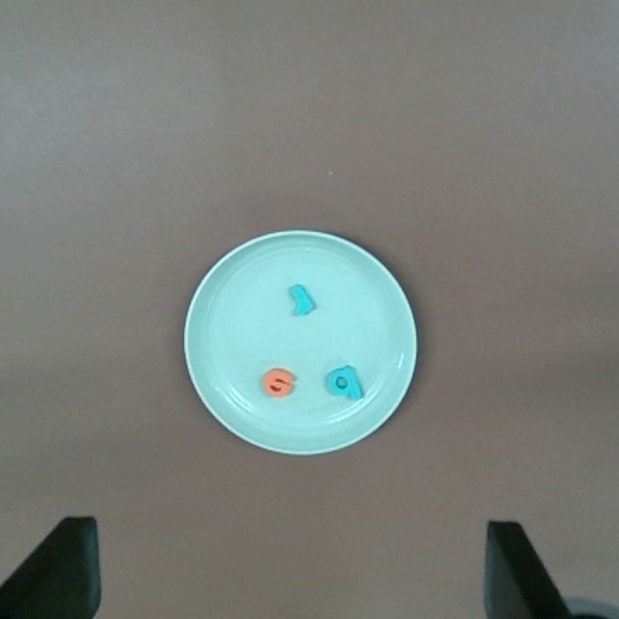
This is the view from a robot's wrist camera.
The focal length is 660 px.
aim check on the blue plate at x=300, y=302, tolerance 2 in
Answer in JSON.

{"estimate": true}

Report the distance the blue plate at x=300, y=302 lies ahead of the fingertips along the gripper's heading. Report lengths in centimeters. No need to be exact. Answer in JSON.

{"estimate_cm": 42}

